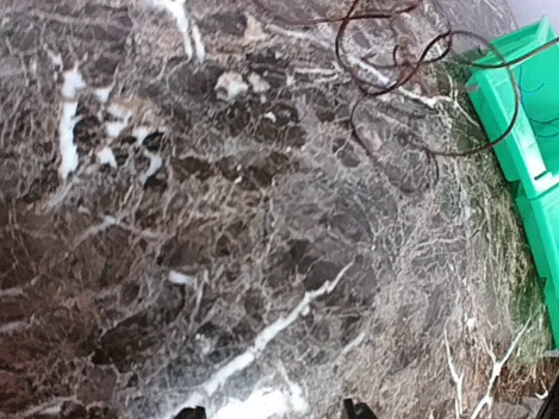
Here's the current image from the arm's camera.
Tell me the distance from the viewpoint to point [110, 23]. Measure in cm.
13.5 centimetres
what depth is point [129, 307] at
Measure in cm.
12.5 centimetres
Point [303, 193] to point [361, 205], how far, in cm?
4.0 centimetres
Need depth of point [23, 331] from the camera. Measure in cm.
10.2 centimetres
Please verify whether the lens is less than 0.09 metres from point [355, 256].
no
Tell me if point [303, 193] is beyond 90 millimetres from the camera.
yes
